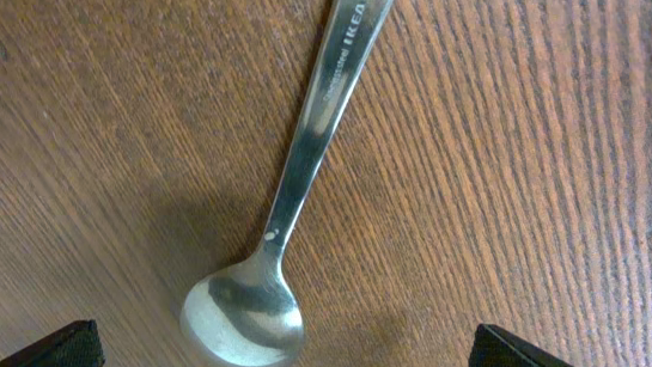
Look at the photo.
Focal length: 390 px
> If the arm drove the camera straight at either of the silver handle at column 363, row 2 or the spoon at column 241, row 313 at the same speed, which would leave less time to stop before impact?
The silver handle
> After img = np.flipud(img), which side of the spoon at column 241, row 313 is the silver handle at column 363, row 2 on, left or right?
Right
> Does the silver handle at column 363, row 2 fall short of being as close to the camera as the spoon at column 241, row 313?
No
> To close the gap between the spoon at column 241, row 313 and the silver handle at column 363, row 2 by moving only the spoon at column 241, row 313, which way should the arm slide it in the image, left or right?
Right
